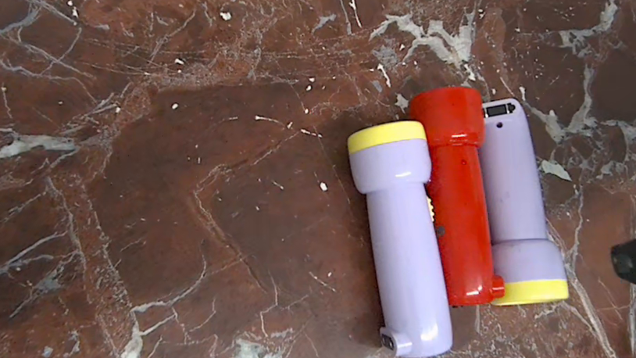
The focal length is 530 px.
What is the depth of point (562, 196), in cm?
38.4
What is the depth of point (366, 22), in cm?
35.9
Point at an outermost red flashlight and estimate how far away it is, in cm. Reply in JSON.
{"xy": [448, 111], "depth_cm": 31.4}
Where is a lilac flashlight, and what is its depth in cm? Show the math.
Pixel: (386, 150)
Edge pixels: (372, 245), (435, 236)
Size in the image = sqrt((435 - 372)**2 + (245 - 236)**2) = 64 px
Real size ~ 3.6 cm
Distance from the camera = focal length * real size / size in the image = 530 * 3.6 / 64 = 29.8 cm
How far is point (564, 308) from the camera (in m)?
0.360
